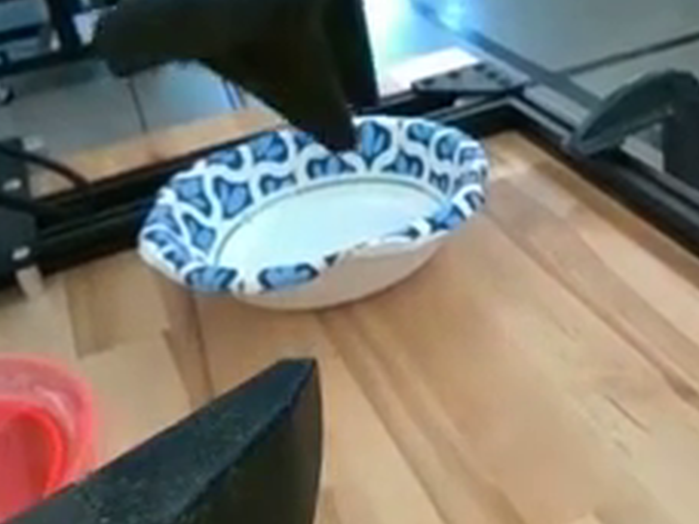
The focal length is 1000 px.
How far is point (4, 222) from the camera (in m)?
0.574
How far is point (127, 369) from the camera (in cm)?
47.4
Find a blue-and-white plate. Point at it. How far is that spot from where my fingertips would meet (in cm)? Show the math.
Where the fingertips would meet: pixel (597, 393), depth ~ 10.9 cm
Blue-and-white plate: pixel (295, 222), depth ~ 56.6 cm
Ahead = object depth - fingertip depth = 56.6 - 10.9 = 45.7 cm
Right of the fingertips ~ -12.7 cm
Down from the fingertips ~ -2.0 cm
Total distance = sqrt(ahead**2 + right**2 + down**2) = sqrt(45.7**2 + (-12.7)**2 + (-2.0)**2) = 47.5 cm
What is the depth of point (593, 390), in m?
0.420
